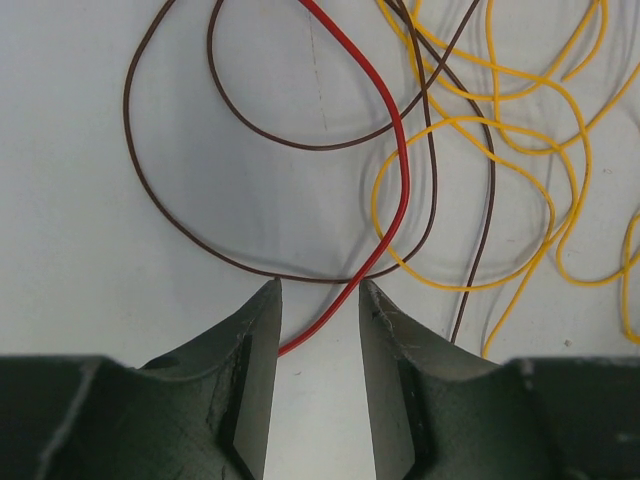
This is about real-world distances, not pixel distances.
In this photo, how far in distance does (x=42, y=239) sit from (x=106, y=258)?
0.023m

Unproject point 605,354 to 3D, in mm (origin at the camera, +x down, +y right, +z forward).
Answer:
(58, 148, 203)

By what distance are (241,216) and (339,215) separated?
0.040 metres

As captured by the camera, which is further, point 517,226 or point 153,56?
point 517,226

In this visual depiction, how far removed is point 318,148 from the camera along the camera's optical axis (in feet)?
0.505

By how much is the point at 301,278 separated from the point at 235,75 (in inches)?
3.29

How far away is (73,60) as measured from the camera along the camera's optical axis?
135 mm

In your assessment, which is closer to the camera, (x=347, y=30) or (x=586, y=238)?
(x=347, y=30)

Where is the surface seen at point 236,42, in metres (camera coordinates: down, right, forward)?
(-0.073, -0.032, 0.142)

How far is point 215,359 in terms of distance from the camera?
76 mm

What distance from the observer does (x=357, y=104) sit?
15.3 centimetres

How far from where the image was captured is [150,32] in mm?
136

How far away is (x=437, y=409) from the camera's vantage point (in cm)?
5.1

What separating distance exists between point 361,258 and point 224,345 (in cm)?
9.3

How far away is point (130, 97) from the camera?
0.141m

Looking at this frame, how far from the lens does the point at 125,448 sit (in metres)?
0.040

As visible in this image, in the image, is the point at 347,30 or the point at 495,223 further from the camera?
the point at 495,223

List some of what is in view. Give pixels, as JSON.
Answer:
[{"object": "red wire", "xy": [400, 136]}]
